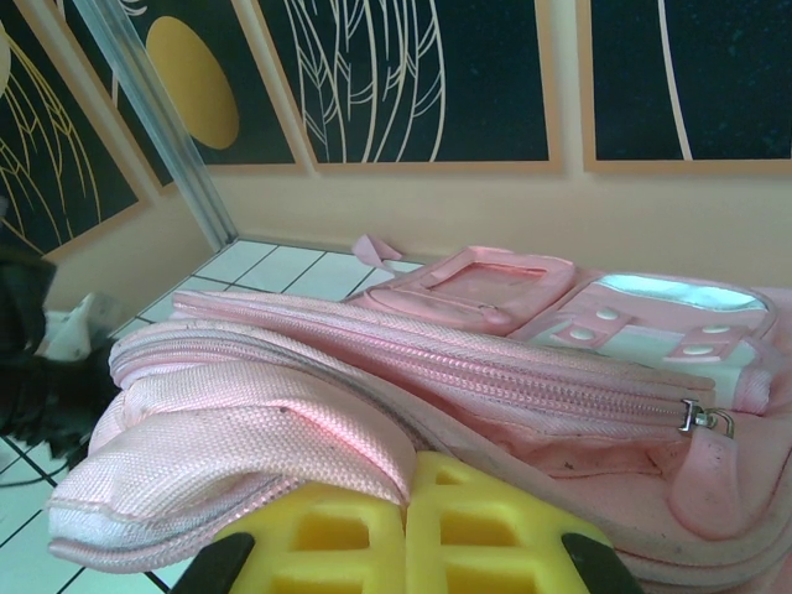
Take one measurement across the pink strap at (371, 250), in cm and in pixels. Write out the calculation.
Physical size: about 5.6 cm
Endpoints: (354, 244), (395, 260)
Size in pixels = sqrt((395 - 354)^2 + (260 - 244)^2) = 44 px
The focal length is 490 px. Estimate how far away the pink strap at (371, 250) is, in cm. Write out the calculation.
Depth = focal length * physical size / size in pixels = 490 * 5.6 / 44 = 62.4 cm
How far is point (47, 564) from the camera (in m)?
0.387
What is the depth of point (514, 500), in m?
0.071
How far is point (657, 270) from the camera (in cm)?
46.3
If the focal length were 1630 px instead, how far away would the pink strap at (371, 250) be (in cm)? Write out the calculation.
Depth = focal length * physical size / size in pixels = 1630 * 5.6 / 44 = 207.5 cm
